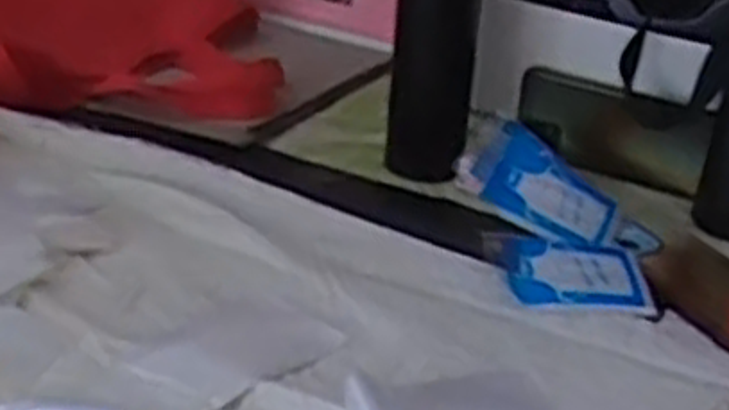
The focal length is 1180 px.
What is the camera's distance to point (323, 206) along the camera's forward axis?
0.820 m

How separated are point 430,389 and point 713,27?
13.54 inches

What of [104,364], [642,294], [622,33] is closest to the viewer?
[104,364]

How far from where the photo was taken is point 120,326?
69.6 cm

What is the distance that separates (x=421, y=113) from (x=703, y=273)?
9.20 inches

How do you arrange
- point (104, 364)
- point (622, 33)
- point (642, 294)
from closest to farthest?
1. point (104, 364)
2. point (642, 294)
3. point (622, 33)

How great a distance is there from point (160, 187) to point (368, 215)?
144mm

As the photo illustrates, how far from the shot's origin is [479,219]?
2.635 ft

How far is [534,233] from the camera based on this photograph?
775 millimetres

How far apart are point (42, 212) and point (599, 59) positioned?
402 mm

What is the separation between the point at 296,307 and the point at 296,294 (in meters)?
0.012

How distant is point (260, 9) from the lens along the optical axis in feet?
3.618

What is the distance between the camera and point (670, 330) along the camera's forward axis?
0.726m

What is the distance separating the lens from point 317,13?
3.600 feet

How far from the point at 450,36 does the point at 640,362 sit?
279 mm

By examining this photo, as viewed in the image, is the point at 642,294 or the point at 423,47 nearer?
the point at 642,294

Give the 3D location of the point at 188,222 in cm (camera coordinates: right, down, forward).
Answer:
(-11.6, 1.2, 78.7)

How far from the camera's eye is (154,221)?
0.789 metres

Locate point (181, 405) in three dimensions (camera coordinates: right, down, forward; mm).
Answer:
(-98, 108, 636)

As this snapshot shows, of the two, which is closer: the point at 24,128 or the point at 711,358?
the point at 711,358

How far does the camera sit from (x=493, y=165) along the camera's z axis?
2.657 ft

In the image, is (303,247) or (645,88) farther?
(645,88)

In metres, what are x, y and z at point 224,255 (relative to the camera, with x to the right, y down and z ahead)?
(-0.090, 0.032, 0.763)
